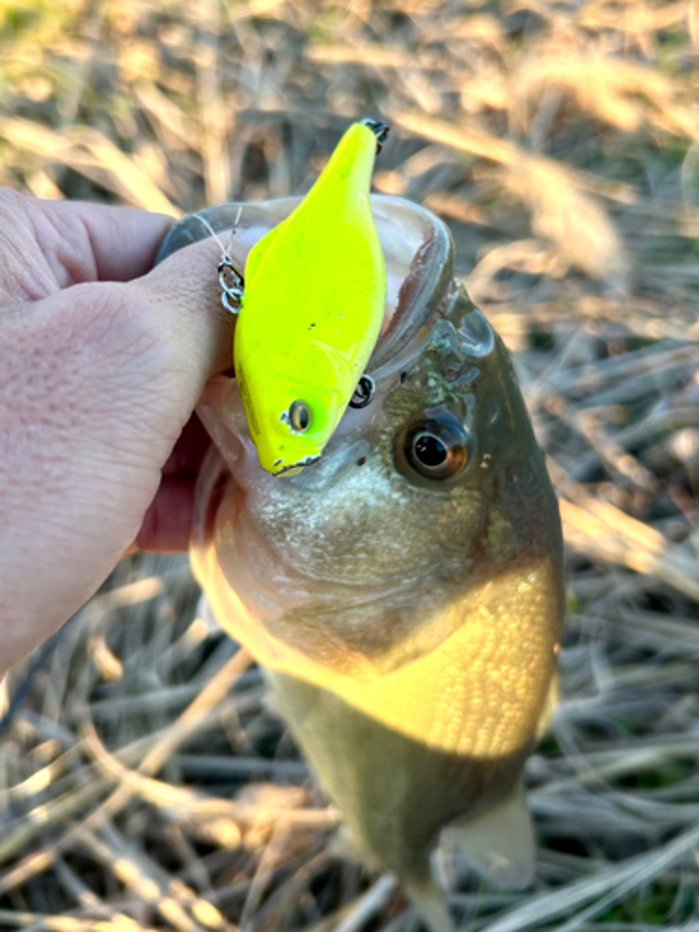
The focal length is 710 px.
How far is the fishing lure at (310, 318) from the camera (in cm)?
12.3
